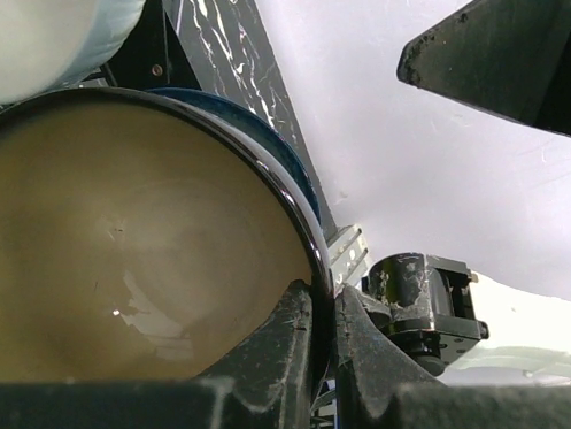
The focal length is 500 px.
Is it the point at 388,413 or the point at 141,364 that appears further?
the point at 141,364

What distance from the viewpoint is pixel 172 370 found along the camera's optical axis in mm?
168

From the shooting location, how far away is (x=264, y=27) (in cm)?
58.4

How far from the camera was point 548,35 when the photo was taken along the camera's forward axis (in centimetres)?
19.1

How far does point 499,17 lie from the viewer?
0.177 m

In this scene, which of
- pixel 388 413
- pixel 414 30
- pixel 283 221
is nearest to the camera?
pixel 388 413

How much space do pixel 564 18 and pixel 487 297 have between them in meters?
0.224

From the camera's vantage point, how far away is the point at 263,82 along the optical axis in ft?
1.762

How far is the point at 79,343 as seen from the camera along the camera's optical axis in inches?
6.79

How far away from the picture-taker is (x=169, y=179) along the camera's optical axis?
156 millimetres

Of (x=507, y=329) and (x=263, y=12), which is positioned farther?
(x=263, y=12)

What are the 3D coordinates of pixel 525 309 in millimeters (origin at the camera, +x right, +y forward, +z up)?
(186, 366, -74)

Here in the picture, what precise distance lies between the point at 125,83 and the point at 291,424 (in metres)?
0.243

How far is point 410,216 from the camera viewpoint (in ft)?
2.110

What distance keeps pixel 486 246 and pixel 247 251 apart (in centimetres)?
53.7

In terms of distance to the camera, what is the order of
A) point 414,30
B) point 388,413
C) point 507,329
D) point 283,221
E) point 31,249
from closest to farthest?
point 388,413
point 283,221
point 31,249
point 507,329
point 414,30

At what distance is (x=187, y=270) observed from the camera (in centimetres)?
16.6

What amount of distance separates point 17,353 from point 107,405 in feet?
0.522

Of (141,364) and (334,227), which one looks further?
(334,227)

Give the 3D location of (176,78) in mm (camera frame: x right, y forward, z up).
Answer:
(-55, 262, 69)

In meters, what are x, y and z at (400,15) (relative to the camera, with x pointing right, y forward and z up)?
(0.139, 0.595, 0.238)

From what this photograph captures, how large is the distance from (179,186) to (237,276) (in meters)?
0.033

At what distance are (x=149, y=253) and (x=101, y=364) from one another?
4.2cm
